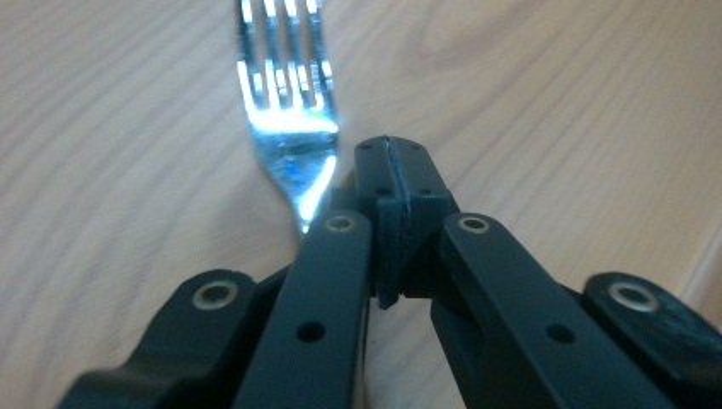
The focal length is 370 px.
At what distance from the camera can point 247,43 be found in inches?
3.95

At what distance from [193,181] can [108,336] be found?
0.140 feet

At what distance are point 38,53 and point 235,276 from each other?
0.249 feet

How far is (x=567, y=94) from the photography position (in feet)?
0.42

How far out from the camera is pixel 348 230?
0.07 metres

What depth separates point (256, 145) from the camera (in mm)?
100

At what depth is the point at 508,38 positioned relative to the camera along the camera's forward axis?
12.3 centimetres

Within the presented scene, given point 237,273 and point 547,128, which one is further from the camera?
point 547,128

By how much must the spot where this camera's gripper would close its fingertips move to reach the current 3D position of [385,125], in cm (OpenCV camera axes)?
(0.3, -1.9, 0.2)

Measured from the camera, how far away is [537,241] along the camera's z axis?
124mm

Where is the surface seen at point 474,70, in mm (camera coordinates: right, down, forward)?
(36, -43, 119)

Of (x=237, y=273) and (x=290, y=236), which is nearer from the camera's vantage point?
(x=237, y=273)

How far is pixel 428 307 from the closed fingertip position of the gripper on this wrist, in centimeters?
3.9

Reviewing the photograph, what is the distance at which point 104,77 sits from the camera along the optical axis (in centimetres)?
9.1

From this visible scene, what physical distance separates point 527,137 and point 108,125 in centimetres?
12.3

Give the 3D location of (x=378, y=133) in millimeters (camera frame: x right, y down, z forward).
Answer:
(5, -21, 109)

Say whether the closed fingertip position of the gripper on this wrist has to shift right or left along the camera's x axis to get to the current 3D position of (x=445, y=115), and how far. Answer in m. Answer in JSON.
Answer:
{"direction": "right", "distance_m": 0.022}

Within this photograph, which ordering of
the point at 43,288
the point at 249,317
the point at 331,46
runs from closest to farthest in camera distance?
the point at 249,317
the point at 43,288
the point at 331,46

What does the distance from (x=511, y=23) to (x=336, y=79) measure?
65 mm

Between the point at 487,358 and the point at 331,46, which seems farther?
the point at 331,46

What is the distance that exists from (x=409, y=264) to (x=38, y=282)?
0.09 metres

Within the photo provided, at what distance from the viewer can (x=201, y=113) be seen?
0.10 m

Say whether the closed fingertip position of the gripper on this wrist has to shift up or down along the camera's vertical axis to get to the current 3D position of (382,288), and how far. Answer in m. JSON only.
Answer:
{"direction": "down", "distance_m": 0.024}

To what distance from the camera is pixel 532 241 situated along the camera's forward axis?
12.3 cm

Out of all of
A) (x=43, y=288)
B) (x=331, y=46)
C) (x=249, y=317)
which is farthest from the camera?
(x=331, y=46)

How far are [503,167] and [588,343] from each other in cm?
7.8

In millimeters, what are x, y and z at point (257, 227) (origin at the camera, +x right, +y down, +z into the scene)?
(-28, 6, 99)
